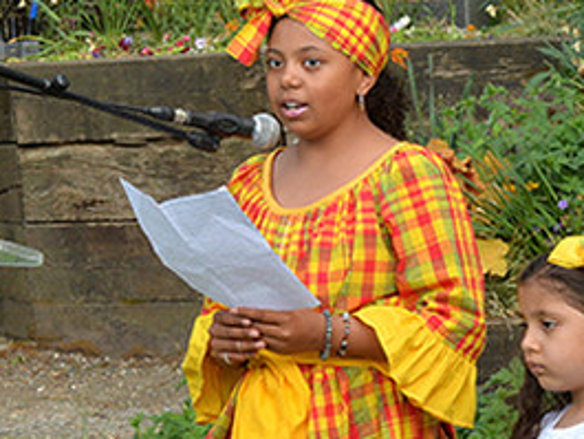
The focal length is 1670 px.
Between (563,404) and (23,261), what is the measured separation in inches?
38.5

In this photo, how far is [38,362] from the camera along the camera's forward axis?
7173mm

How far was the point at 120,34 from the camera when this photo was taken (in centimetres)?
767

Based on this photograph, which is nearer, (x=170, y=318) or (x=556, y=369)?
(x=556, y=369)

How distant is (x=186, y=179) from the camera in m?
6.94

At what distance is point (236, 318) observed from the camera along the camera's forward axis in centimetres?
283

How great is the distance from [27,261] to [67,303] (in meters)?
4.29

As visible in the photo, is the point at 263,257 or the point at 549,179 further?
the point at 549,179

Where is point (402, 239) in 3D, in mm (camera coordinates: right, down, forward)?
(191, 34, 2897)

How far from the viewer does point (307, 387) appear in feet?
9.54

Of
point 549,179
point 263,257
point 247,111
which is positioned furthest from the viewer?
point 247,111

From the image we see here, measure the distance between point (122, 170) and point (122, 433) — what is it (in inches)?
60.5

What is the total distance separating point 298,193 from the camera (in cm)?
302

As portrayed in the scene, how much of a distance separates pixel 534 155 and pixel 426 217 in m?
2.49

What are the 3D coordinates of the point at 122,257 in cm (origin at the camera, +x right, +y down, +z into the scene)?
(-72, 16, 710)

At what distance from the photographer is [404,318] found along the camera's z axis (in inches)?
112

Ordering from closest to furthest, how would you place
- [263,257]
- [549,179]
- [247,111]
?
[263,257] < [549,179] < [247,111]

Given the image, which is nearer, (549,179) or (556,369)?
(556,369)

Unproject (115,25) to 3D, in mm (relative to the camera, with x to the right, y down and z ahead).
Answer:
(-818, -900, 7723)

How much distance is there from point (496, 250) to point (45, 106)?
2.57 metres

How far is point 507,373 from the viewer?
4539 mm

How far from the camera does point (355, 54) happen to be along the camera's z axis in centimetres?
296

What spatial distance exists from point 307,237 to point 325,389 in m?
0.27
